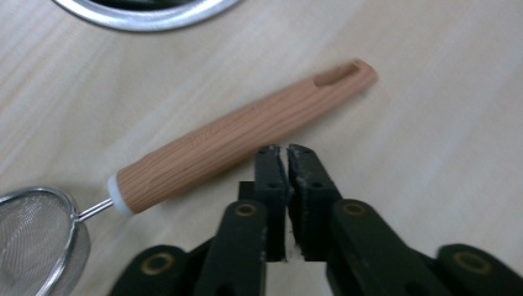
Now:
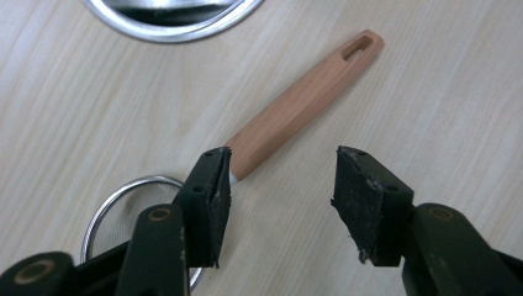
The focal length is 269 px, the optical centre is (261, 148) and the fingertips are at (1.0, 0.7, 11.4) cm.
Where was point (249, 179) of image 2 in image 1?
[166, 206]
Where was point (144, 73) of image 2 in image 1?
[75, 60]
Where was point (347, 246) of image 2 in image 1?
out of view
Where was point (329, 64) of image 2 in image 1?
[295, 87]
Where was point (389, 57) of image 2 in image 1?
[383, 99]
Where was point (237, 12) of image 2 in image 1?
[204, 8]
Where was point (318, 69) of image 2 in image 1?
[281, 92]
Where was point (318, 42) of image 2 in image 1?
[299, 66]
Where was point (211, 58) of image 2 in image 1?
[161, 59]
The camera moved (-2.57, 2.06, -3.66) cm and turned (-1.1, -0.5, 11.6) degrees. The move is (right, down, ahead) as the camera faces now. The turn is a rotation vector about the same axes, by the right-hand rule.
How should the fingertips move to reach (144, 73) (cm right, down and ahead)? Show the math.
Match in image 1: (75, 60)
Lens distortion: small
With the camera's turn undone = (75, 60) rotated by (1.1, 0.5, -11.6) degrees = (63, 94)
Parallax in x = 63 − 144 = -81 px
Pixels from centre = 63 − 261 = -198 px
Depth = (focal length × move right − pixels from centre × move ahead) ÷ parallax = (269 × (-2.57) − (-198) × (-3.66)) ÷ (-81) = (-691.33 − 724.68) ÷ (-81) = -1416.01 ÷ (-81) = 17.5 cm
Right of the camera = (x − centre x) × depth ÷ focal length = (144 − 261) × 17.5 ÷ 269 = -7.6 cm
Down from the camera = (y − centre y) × depth ÷ focal length = (73 − 148) × 17.5 ÷ 269 = -4.9 cm
Offset = (right, down, depth) − fingertips = (-7.6, -4.9, 17.5) − (1.0, 0.7, 11.4) = (-8.6, -5.6, 6.1) cm
If I closed now, would that point be between the fingertips? no
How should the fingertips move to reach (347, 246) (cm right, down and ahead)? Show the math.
Match in image 1: out of view, so can't triangulate
Depth ≈ 16.5 cm
Right of the camera = (x − centre x) × depth ÷ focal length = (347 − 261) × 16.5 ÷ 269 = 5.3 cm
Down from the camera = (y − centre y) × depth ÷ focal length = (246 − 148) × 16.5 ÷ 269 = 6.0 cm
Offset = (right, down, depth) − fingertips = (5.3, 6.0, 16.5) − (1.0, 0.7, 11.4) = (4.3, 5.3, 5.1) cm
If I closed now, would that point be between the fingertips? no
